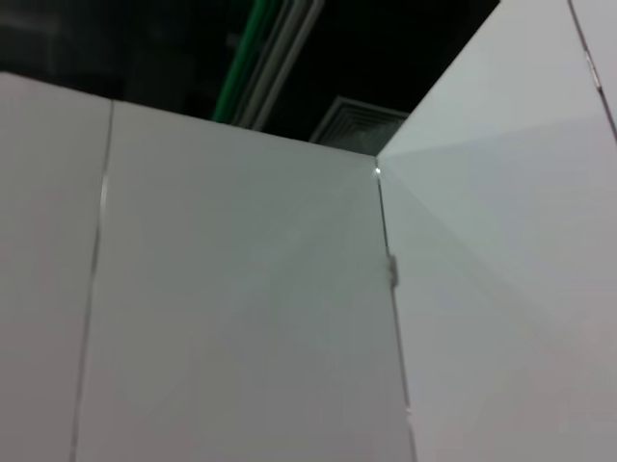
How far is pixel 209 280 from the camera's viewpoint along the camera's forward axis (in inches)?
28.12

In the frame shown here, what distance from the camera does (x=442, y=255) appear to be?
2.373 ft

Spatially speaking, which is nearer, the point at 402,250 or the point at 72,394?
the point at 72,394

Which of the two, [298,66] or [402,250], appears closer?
[402,250]

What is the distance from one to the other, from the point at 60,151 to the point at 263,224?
26.7 cm

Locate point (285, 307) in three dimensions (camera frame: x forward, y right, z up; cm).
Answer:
(73.9, -3.7, -9.5)

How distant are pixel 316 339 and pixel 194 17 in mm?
1914

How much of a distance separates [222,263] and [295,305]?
108mm

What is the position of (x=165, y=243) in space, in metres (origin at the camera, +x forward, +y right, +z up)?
(0.715, -0.183, -0.013)

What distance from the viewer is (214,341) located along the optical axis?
678 mm

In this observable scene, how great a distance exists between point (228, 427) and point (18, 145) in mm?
417

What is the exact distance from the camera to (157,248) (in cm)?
70.7

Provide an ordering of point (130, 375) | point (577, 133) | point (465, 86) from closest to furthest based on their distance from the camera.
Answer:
point (577, 133), point (130, 375), point (465, 86)

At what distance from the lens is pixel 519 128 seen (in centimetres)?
61.8

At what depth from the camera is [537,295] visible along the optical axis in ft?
1.837

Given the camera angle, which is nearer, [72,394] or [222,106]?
[72,394]

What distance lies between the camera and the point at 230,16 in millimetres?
2320

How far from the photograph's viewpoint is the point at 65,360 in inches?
23.75

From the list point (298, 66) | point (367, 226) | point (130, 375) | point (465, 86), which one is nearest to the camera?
point (130, 375)

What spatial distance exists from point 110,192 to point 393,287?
0.400m

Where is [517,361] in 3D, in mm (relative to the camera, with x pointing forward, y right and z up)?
(574, 197, -126)

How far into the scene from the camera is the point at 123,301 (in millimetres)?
658

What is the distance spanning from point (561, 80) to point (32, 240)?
579 mm
